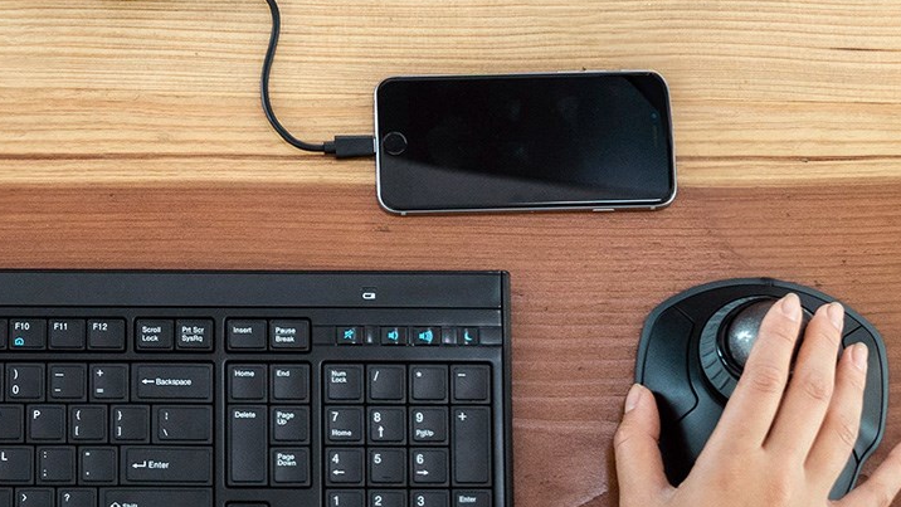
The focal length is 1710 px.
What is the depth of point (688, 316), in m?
0.80
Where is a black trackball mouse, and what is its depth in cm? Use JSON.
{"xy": [714, 366], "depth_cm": 78.2}
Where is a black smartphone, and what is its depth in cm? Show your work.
Position in the image: (525, 144)
Opposite edges: (376, 144), (671, 141)
Span in the image = sqrt((671 - 376)**2 + (144 - 141)**2) = 295 px
Actual span ~ 13.9 cm
Distance = focal length * actual span / span in the image = 1710 * 13.9 / 295 = 80.6 cm
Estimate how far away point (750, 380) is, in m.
0.76
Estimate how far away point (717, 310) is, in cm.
79.1
